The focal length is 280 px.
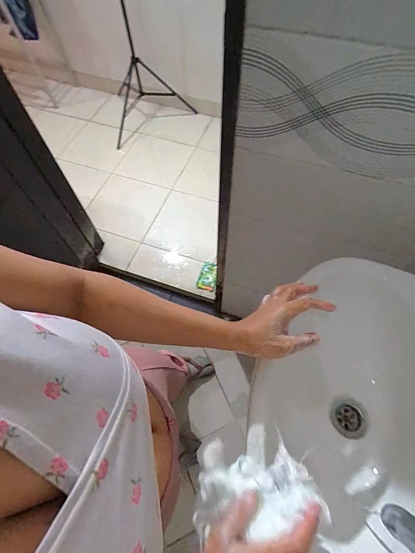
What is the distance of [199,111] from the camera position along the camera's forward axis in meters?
2.047

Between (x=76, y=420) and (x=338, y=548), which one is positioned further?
(x=338, y=548)

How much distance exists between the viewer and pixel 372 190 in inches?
22.43

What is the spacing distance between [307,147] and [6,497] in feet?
2.011

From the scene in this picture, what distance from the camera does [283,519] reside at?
28.7 cm

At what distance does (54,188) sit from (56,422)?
1079 mm

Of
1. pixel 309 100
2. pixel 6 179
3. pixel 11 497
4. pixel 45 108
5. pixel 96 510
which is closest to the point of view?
pixel 11 497

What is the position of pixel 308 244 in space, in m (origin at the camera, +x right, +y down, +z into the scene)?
(0.276, -0.088, 0.776)

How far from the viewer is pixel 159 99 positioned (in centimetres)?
194.8

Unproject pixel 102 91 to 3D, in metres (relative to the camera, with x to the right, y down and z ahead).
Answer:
(-0.773, -1.363, 2.100)

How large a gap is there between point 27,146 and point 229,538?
1.072 m

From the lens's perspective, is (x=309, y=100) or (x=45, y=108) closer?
(x=309, y=100)

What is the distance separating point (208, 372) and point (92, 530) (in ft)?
3.664

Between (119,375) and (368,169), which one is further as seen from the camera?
(368,169)

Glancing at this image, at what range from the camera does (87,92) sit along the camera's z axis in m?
2.045

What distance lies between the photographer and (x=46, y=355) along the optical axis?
178 mm

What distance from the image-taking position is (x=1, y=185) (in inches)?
34.87

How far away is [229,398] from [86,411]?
1.105m

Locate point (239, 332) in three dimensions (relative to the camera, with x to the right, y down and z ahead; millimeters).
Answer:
(40, 71, 362)

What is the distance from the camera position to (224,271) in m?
0.986

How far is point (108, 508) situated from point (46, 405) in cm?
7.4

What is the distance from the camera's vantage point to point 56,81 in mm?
2179

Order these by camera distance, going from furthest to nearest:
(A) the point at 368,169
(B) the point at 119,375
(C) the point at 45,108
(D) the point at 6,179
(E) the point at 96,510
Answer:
1. (C) the point at 45,108
2. (D) the point at 6,179
3. (A) the point at 368,169
4. (B) the point at 119,375
5. (E) the point at 96,510
